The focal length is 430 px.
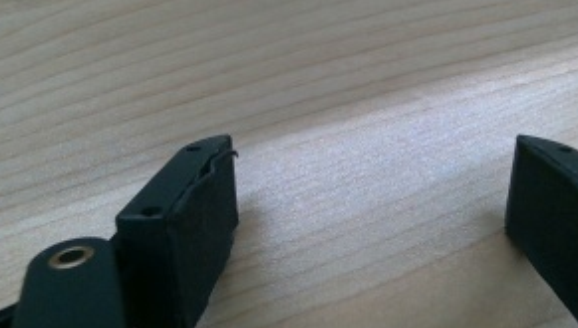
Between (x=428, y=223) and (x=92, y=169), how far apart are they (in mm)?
88

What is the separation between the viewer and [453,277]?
0.320ft

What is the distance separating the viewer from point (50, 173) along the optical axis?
0.118 metres

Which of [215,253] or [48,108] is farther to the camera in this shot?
[48,108]

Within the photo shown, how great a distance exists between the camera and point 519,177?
0.083 meters

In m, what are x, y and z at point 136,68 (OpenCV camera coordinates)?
(-0.046, -0.029, 0.132)

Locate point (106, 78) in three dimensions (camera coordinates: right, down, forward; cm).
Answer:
(-5.4, -2.6, 13.1)

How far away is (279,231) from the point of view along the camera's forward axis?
10.6 cm

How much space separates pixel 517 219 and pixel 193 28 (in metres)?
0.109

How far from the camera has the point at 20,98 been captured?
0.130 meters

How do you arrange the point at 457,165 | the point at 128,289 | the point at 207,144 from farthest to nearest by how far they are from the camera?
the point at 457,165
the point at 207,144
the point at 128,289

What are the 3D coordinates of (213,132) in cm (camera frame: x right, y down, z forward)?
(-2.0, -0.9, 12.0)

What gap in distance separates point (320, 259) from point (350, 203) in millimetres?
16

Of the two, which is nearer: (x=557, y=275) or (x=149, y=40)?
(x=557, y=275)

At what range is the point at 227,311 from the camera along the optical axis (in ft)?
0.324

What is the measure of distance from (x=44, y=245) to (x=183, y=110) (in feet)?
0.155

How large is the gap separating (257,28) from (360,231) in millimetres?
73

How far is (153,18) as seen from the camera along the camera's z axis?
14.1cm

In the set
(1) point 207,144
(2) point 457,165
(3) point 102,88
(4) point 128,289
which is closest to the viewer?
(4) point 128,289

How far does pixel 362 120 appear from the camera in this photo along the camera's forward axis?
11.8cm

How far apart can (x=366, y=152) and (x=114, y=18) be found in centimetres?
9.4

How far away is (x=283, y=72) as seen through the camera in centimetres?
12.8
